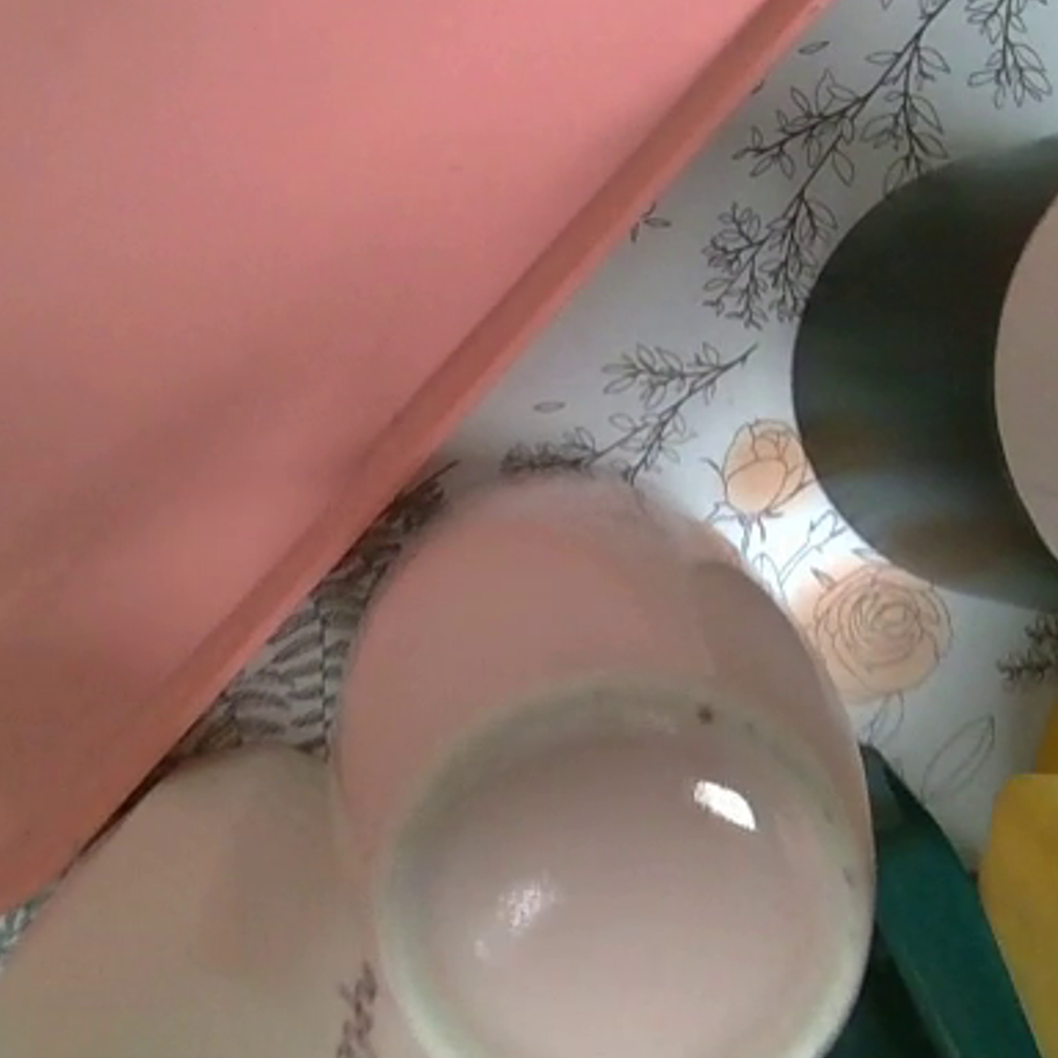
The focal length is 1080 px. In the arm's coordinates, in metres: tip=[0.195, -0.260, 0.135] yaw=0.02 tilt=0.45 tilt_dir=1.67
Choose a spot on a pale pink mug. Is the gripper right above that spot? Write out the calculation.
Pale pink mug: at (618, 894)
Where the gripper would land: (455, 762)
Gap right in the image ≈ 0.018 m
Gap up in the image ≈ -0.014 m
Image right, in the arm's axes = (cos(yaw), sin(yaw)) = (cos(0.02), sin(0.02)) = (1.000, 0.020)
Image up, in the arm's axes = (-sin(yaw), cos(yaw)) = (-0.020, 1.000)
Move = gap right × image right + gap up × image up = 0.018 × (1.000, 0.020) + (-0.014) × (-0.020, 1.000) = (0.018, -0.014) m
Target = tip + move = (0.195, -0.260) + (0.018, -0.014) = (0.213, -0.274) m
Length of the move = √(0.018² + (-0.014)²) = 0.023 m
Lined up (within 0.02 m)? 0.023 ≥ 0.02, so no
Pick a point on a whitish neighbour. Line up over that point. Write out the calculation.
Whitish neighbour: at (158, 949)
Where the gripper would land: (455, 762)
Gap right in the image ≈ -0.048 m
Gap up in the image ≈ -0.044 m
Image right, in the arm's axes = (cos(yaw), sin(yaw)) = (cos(0.02), sin(0.02)) = (1.000, 0.020)
Image up, in the arm's axes = (-sin(yaw), cos(yaw)) = (-0.020, 1.000)
Move = gap right × image right + gap up × image up = -0.048 × (1.000, 0.020) + (-0.044) × (-0.020, 1.000) = (-0.047, -0.045) m
Target = tip + move = (0.195, -0.260) + (-0.047, -0.045) = (0.148, -0.305) m
Length of the move = √((-0.047)² + (-0.045)²) = 0.065 m
Lined up before moving (within 0.02 m)? 0.065 ≥ 0.02, so no
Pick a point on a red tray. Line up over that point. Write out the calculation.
Red tray: at (86, 191)
Where the gripper would land: (455, 762)
Gap right in the image ≈ -0.074 m
Gap up in the image ≈ 0.085 m
Image right, in the arm's axes = (cos(yaw), sin(yaw)) = (cos(0.02), sin(0.02)) = (1.000, 0.020)
Image up, in the arm's axes = (-sin(yaw), cos(yaw)) = (-0.020, 1.000)
Move = gap right × image right + gap up × image up = -0.074 × (1.000, 0.020) + 0.085 × (-0.020, 1.000) = (-0.076, 0.084) m
Target = tip + move = (0.195, -0.260) + (-0.076, 0.084) = (0.119, -0.176) m
Length of the move = √((-0.076)² + 0.084²) = 0.113 m
Lined up before moving (within 0.02 m)? 0.113 ≥ 0.02, so no
